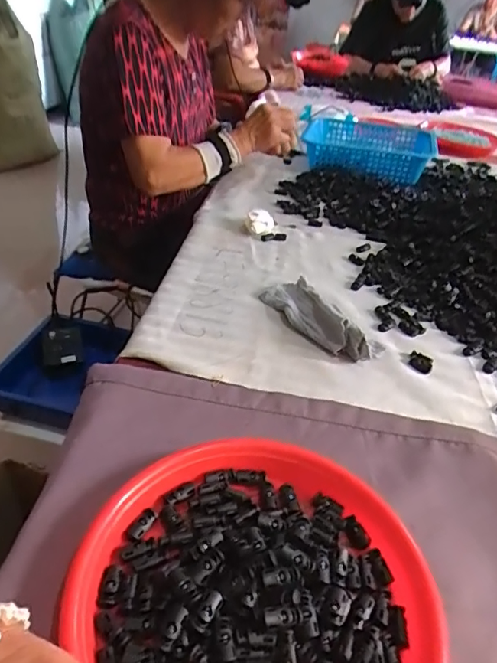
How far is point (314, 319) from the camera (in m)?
0.625
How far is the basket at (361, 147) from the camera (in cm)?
121.0
